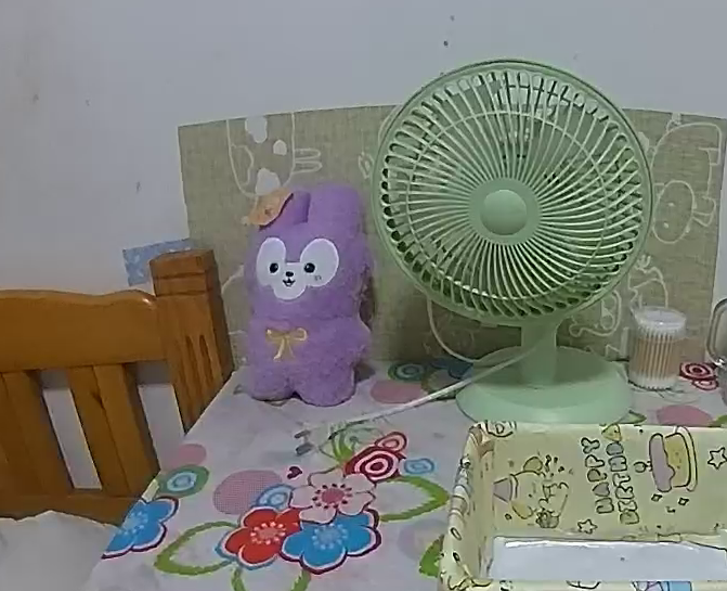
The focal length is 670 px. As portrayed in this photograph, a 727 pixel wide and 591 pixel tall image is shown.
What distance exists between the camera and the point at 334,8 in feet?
2.186

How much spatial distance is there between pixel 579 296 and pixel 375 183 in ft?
0.615

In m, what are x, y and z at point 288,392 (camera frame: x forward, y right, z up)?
(0.687, -0.078, -0.098)

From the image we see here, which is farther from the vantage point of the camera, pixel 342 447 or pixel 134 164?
pixel 134 164

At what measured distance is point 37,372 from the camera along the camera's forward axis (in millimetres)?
846

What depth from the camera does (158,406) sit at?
836mm

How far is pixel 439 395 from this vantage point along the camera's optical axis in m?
0.662

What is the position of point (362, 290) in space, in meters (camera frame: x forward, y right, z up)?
(0.683, -0.001, 0.006)

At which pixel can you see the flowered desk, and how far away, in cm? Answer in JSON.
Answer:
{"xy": [319, 547], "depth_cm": 45.9}

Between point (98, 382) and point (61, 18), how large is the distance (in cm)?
45.8

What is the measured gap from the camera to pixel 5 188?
78.8 cm

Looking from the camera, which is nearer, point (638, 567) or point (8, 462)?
point (638, 567)

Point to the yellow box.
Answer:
(638, 585)

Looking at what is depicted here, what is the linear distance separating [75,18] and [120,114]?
14.3 cm

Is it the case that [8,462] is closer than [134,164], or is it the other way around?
[134,164]

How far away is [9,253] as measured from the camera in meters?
0.814

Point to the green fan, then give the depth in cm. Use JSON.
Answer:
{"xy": [514, 221], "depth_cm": 48.0}

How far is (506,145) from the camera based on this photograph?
0.473 metres

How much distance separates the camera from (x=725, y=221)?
0.656 metres

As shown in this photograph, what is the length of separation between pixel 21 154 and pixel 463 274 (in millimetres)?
607
